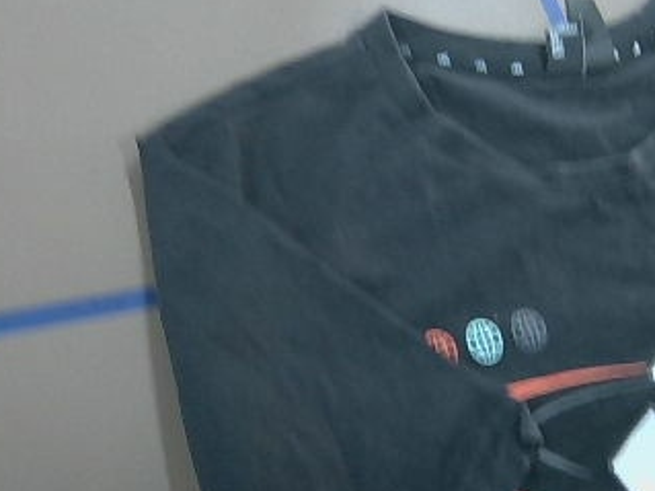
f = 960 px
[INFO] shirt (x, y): (530, 364)
